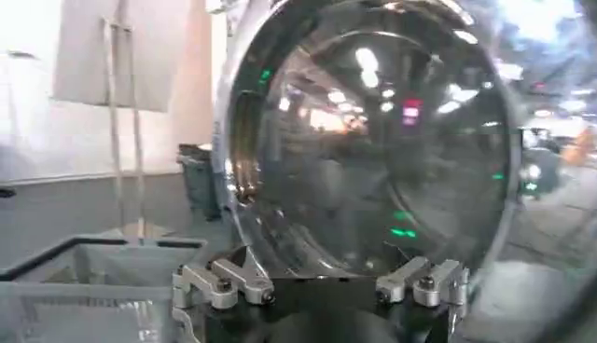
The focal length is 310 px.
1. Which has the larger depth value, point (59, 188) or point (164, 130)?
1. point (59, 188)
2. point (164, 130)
2
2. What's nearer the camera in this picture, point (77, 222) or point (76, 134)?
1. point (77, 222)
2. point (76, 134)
1
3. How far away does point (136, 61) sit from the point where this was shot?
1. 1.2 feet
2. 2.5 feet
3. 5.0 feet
3
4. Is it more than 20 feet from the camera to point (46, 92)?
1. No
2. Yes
1
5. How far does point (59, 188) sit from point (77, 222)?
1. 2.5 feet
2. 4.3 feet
2
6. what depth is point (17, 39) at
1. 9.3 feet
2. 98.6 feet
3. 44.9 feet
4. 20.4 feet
1
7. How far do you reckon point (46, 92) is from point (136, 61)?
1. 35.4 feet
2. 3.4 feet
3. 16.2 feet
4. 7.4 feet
4
